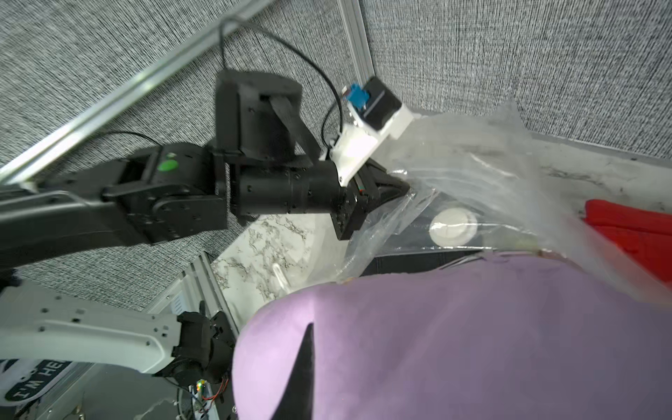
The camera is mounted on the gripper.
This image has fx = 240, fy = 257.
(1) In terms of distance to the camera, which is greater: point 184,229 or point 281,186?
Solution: Point 281,186
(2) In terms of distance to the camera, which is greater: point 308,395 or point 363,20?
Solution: Point 363,20
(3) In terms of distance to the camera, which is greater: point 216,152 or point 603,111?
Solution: Point 603,111
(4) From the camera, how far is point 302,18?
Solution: Roughly 62.3 cm
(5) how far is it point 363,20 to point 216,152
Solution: Roughly 69.1 cm
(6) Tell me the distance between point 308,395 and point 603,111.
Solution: Roughly 62.2 cm
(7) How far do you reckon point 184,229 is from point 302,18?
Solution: Roughly 64.6 cm
